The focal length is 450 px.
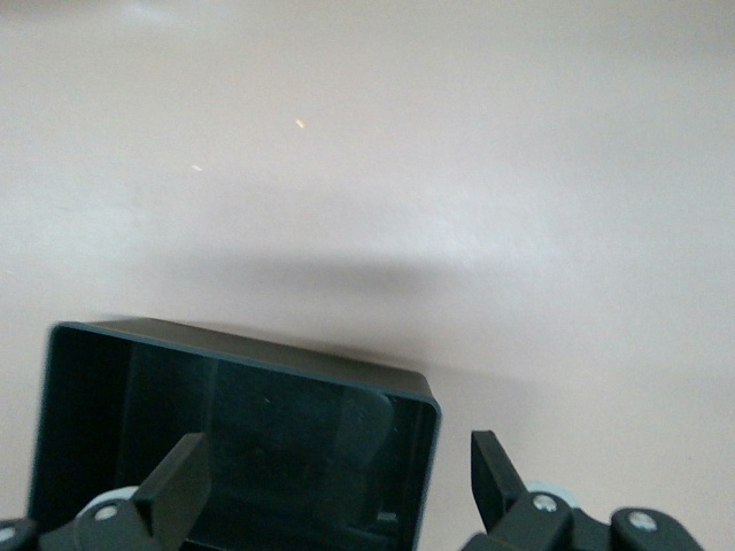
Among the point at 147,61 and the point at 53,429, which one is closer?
the point at 53,429

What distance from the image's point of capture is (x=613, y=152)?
395 mm

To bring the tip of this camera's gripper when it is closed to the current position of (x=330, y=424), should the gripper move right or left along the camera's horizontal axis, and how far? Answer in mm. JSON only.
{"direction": "left", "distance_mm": 28}

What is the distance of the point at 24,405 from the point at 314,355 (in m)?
0.339

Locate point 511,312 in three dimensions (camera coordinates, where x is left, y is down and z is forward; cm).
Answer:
(-13.1, 3.3, 41.1)

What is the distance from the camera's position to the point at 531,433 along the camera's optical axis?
0.412 meters

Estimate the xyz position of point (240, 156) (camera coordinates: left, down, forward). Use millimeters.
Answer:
(129, -120, 440)

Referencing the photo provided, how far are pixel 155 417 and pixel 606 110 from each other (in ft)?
1.702

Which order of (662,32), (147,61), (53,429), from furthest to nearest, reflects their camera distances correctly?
1. (147,61)
2. (662,32)
3. (53,429)

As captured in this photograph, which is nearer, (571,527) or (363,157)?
(571,527)

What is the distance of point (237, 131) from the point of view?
440 mm

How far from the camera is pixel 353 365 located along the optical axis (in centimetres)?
39.4

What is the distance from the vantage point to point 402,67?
0.417 m

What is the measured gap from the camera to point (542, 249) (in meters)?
0.405

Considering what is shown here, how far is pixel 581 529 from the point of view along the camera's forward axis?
0.327 feet

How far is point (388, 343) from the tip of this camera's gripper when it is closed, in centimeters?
26.6

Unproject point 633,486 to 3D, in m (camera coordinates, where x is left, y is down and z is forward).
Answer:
(-0.240, 0.191, 0.402)

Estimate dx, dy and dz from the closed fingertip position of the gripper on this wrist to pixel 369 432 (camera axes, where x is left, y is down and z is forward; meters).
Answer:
(-0.010, 0.087, 0.257)

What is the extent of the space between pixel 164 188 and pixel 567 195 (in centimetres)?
39.2

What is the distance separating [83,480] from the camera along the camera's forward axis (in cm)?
39.2

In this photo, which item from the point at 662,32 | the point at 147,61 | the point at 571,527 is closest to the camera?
the point at 571,527

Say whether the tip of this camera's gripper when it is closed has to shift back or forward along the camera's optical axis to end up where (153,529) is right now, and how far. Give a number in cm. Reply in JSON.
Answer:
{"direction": "back", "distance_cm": 5.3}

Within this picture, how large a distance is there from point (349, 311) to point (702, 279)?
31.7cm

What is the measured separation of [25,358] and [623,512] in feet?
1.890

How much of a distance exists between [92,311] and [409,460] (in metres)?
0.362

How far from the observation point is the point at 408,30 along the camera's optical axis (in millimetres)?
415

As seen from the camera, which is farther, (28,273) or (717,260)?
(28,273)
